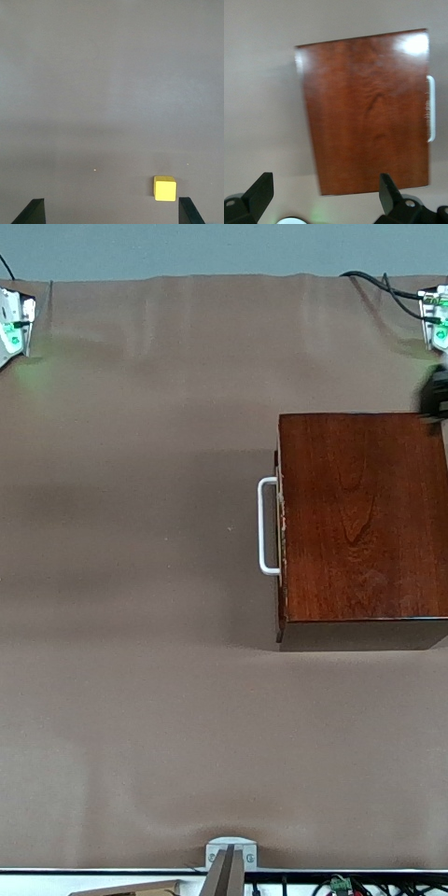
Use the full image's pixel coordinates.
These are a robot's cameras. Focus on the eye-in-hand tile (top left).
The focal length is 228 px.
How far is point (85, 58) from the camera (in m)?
0.598
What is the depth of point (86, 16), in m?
0.593
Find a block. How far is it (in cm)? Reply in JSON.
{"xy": [165, 188], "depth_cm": 55.7}
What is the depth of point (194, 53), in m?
0.587
